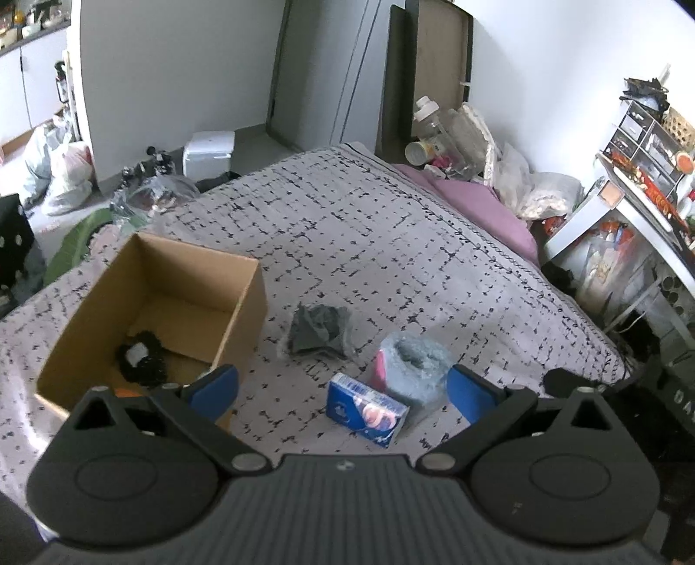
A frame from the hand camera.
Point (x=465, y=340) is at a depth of 39 cm.
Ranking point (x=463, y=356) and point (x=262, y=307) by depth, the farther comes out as point (x=463, y=356).
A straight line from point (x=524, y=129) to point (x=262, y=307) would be 91 cm long.
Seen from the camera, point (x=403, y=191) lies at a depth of 55 cm.
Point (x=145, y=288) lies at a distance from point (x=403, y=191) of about 44 cm.
